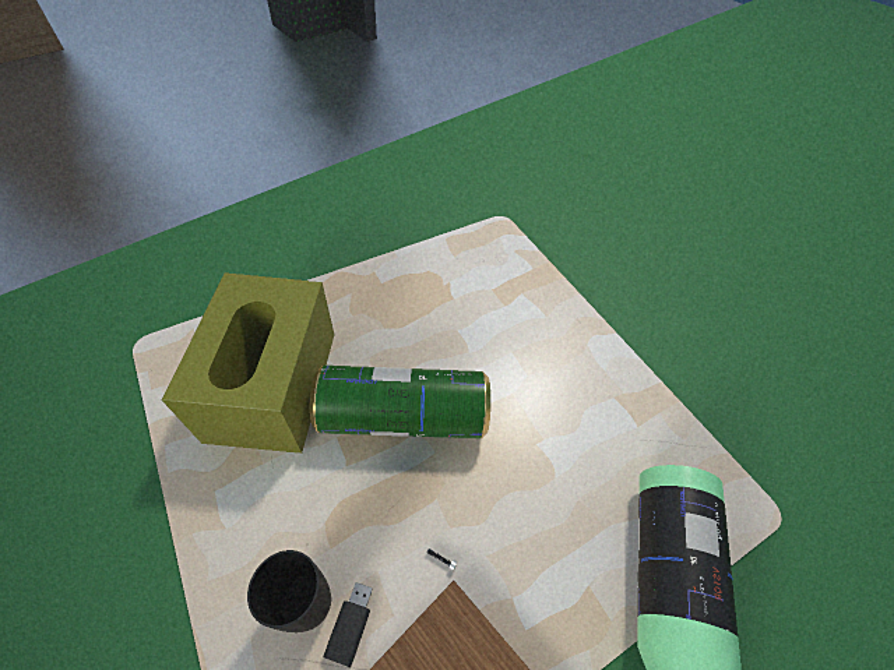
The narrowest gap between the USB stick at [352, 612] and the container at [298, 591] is 0.7 cm.
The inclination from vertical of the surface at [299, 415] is 0 degrees.
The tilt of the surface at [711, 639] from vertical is 87 degrees.
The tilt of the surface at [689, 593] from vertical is 70 degrees.
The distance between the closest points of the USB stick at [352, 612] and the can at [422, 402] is 10.0 cm.
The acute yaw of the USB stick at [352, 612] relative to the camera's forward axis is 12 degrees.
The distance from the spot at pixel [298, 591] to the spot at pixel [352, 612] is 3.9 cm.
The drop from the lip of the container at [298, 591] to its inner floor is 6.3 cm.
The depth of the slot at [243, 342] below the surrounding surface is 6.1 cm.
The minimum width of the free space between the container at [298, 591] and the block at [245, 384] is 8.6 cm.
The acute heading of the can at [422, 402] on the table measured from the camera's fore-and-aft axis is 86 degrees.
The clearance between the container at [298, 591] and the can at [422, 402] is 9.2 cm.
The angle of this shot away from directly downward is 36 degrees.
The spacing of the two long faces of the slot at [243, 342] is 3.2 cm.
